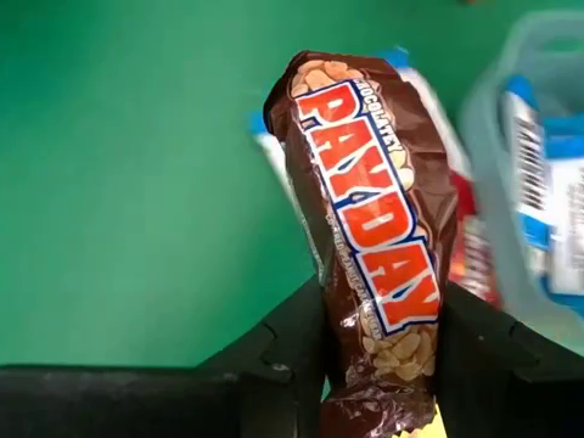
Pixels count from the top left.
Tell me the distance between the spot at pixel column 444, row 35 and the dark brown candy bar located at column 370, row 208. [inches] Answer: 8.1 inches.
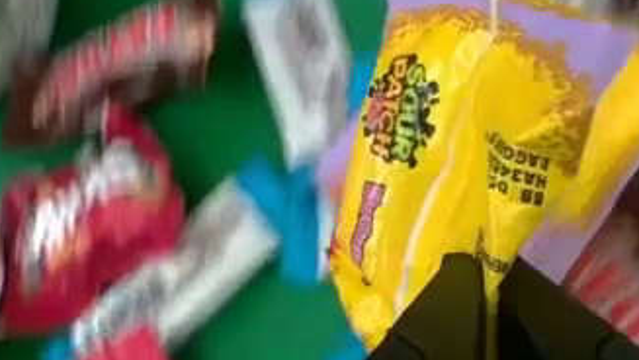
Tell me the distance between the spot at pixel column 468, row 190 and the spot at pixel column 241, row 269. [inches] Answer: 4.1 inches.
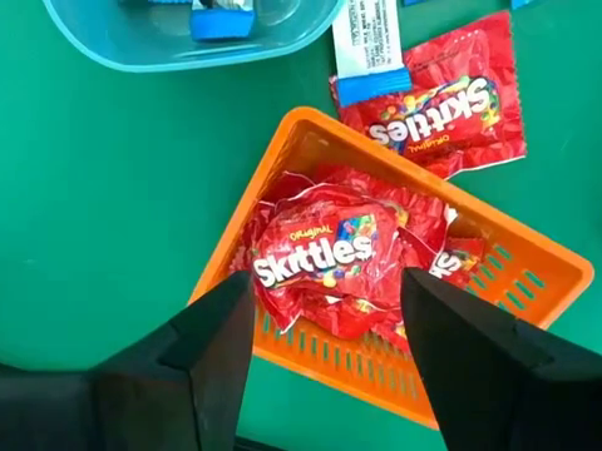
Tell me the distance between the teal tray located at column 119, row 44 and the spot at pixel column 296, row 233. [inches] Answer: 4.1 inches.
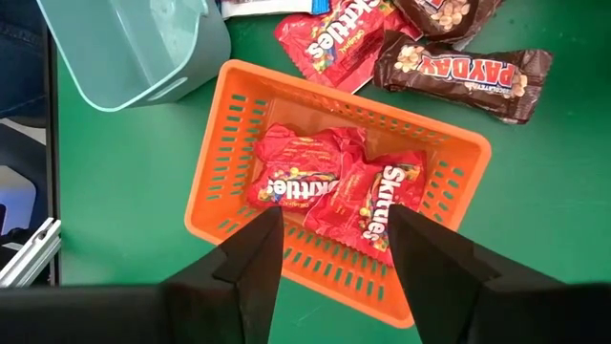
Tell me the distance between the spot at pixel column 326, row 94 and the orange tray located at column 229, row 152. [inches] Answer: 3.2 inches.
